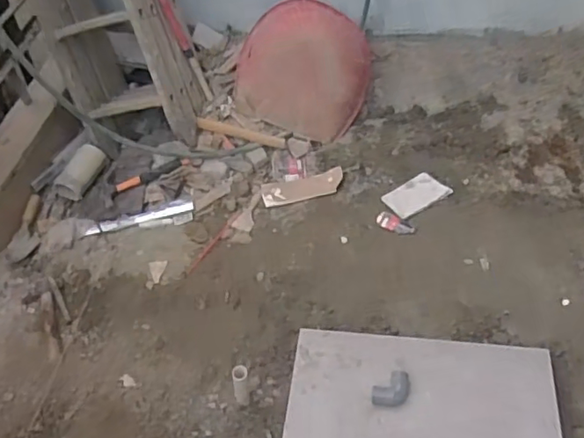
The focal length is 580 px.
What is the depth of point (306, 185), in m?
1.808
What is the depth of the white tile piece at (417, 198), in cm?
176.6
